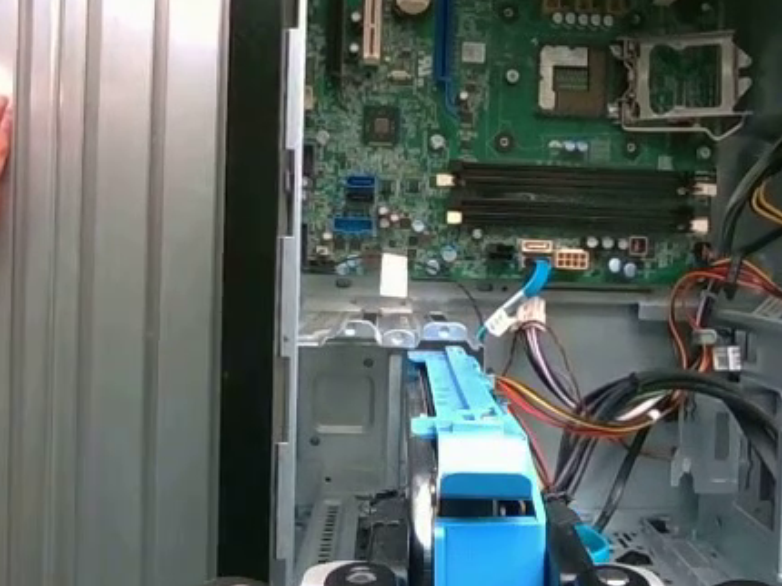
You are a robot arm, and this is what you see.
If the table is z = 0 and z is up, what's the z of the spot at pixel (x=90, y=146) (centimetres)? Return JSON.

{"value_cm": 0.0}

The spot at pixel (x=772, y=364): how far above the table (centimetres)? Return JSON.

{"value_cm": 8.4}

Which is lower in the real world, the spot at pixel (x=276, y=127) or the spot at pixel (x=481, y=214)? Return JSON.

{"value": "spot at pixel (x=481, y=214)"}

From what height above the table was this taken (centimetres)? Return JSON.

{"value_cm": 43.4}

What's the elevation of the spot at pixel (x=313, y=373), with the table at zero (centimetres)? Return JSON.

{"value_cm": 0.0}

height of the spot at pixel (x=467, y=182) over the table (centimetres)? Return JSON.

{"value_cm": 2.0}

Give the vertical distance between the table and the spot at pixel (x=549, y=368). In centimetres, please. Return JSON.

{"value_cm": 3.0}

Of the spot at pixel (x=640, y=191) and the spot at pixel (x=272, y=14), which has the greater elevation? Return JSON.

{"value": "spot at pixel (x=272, y=14)"}

